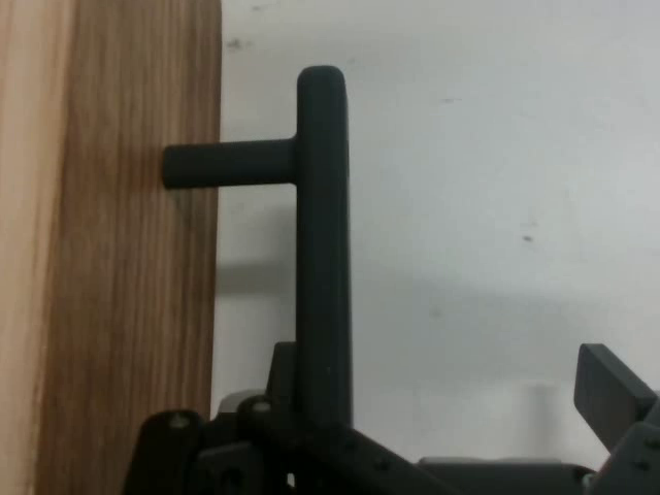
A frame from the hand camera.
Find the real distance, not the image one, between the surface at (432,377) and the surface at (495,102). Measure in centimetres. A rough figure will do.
11 centimetres
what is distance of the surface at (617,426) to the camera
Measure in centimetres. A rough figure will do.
15 centimetres
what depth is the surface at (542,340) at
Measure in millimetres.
229 millimetres
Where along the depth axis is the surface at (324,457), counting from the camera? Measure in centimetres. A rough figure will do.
11 centimetres
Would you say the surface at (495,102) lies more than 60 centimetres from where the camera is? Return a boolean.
False
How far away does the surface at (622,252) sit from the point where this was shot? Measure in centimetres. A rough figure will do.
23 centimetres
